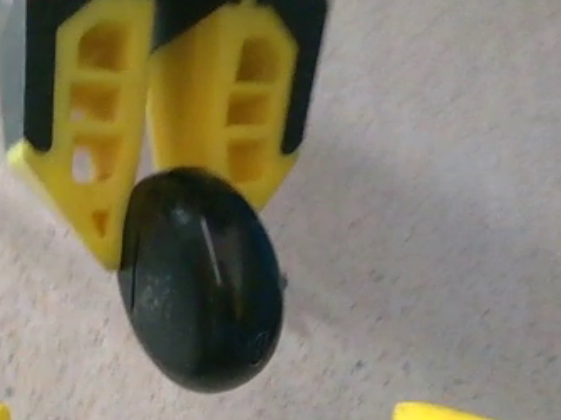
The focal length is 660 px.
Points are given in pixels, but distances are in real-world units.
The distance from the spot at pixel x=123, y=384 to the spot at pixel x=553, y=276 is 34 cm.
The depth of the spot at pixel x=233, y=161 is 16 cm.
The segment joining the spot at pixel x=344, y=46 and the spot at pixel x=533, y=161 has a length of 19 cm.
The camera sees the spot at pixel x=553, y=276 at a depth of 53 cm.
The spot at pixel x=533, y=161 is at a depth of 58 cm.
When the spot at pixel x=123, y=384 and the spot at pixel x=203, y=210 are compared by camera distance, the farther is the spot at pixel x=123, y=384.
